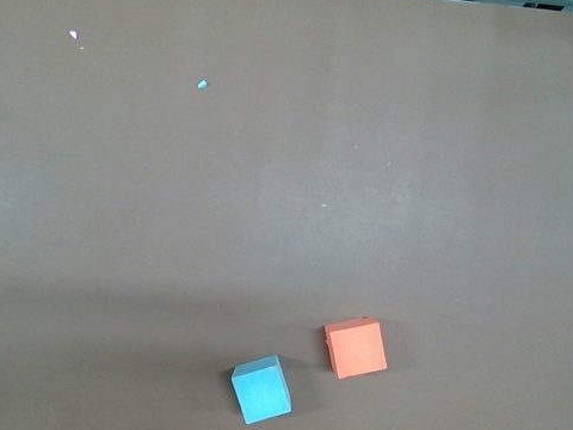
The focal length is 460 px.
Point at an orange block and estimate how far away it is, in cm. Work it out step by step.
Location: (353, 341)
Endpoints: (329, 352), (382, 341)
Size in pixels = √((382 − 329)² + (352 − 341)²) = 54 px
True size ≈ 6.6 cm
Depth = focal length × true size / size in pixels = 460 × 6.6 / 54 = 56.2 cm
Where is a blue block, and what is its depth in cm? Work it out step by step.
Location: (258, 382)
Endpoints: (253, 362), (269, 417)
Size in pixels = √((269 − 253)² + (417 − 362)²) = 57 px
True size ≈ 7.0 cm
Depth = focal length × true size / size in pixels = 460 × 7.0 / 57 = 56.5 cm
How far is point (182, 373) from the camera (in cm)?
61.9
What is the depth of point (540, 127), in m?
0.608
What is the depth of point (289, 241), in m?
0.611
